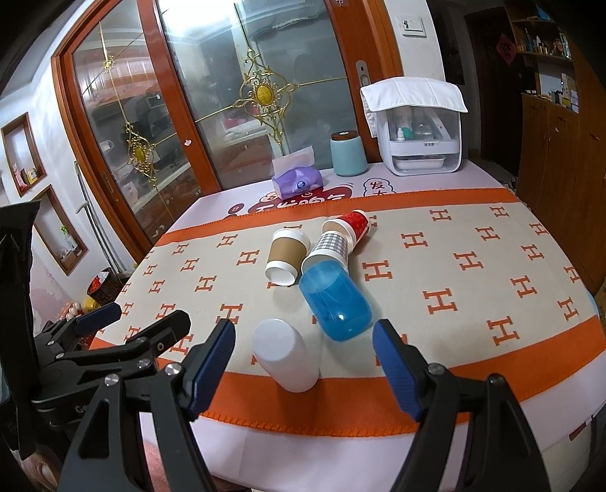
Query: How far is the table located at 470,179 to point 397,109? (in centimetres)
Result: About 30.3 cm.
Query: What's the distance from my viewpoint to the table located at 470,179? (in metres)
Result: About 0.537 m.
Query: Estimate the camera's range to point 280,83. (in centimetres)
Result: About 63.0 cm.
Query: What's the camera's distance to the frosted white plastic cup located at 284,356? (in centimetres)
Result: About 20.9 cm.
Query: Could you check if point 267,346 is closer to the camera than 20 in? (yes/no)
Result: Yes.
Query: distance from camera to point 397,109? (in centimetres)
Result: About 50.2 cm.
